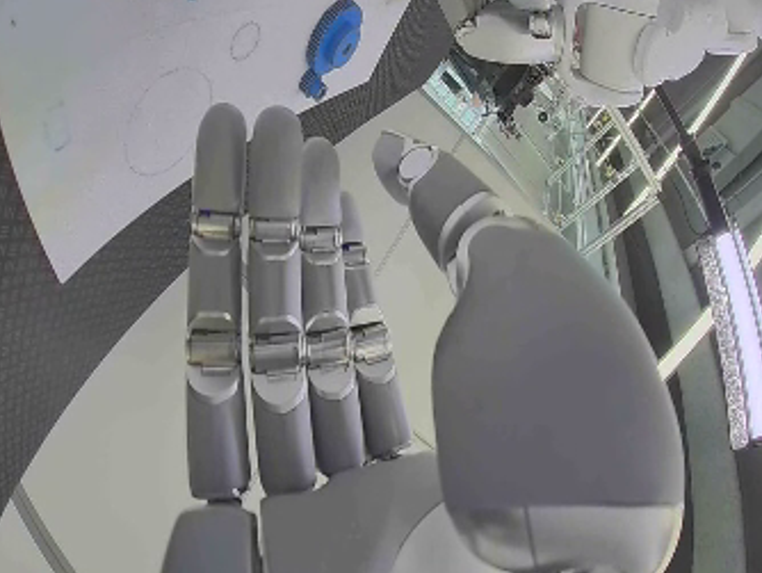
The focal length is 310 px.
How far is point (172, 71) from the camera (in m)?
0.124
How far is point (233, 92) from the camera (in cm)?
18.6
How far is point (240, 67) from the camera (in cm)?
17.5
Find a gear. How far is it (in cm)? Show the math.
Pixel: (329, 33)
Opposite edges: (304, 93), (355, 3)
Apparent size = √((355 − 304)² + (93 − 3)²) = 103 px
Actual size ≈ 8.1 cm
Distance from the camera = focal length × actual size / apparent size = 310 × 8.1 / 103 = 24.4 cm
